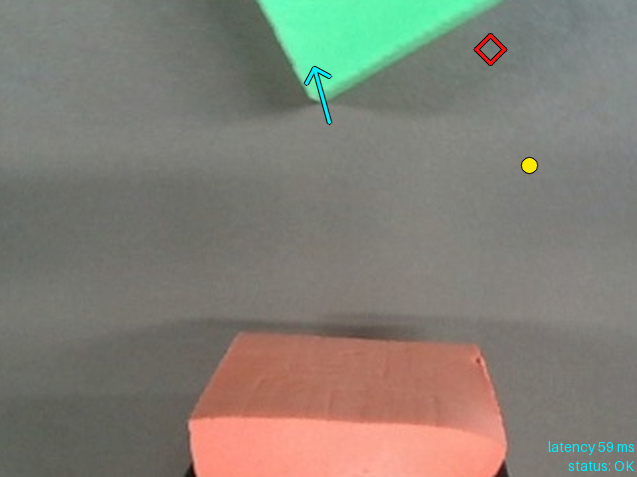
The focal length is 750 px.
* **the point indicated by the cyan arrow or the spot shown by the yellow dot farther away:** The spot shown by the yellow dot
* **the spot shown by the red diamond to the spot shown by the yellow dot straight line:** 3.7 centimeters
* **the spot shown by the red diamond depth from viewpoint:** 22.0 centimeters
